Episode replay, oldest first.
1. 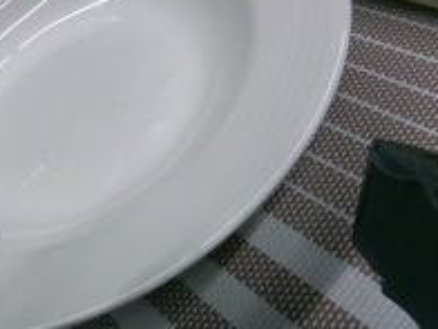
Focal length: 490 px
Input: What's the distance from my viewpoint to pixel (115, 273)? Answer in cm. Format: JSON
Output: {"result_cm": 12.0}
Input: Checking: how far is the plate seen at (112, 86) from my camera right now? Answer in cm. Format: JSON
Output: {"result_cm": 19.4}
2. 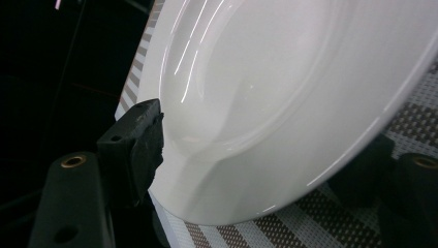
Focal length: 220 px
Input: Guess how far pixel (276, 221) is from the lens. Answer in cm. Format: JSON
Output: {"result_cm": 10.7}
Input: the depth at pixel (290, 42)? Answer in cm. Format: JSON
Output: {"result_cm": 11.9}
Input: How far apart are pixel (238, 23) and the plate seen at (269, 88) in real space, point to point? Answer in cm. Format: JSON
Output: {"result_cm": 6.3}
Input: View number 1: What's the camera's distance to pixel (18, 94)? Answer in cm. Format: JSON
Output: {"result_cm": 20.4}
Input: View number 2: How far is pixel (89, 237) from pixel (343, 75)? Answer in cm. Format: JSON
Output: {"result_cm": 8.4}
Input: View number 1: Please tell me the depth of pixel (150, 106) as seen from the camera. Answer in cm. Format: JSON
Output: {"result_cm": 18.4}
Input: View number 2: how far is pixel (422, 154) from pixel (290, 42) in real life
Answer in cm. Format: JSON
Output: {"result_cm": 7.6}
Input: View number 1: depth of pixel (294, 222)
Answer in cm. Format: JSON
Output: {"result_cm": 15.1}
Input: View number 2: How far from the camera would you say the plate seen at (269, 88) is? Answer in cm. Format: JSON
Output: {"result_cm": 12.3}
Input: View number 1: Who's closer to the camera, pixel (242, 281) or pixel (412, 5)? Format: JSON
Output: {"result": "pixel (242, 281)"}
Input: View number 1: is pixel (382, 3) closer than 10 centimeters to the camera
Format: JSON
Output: {"result": false}
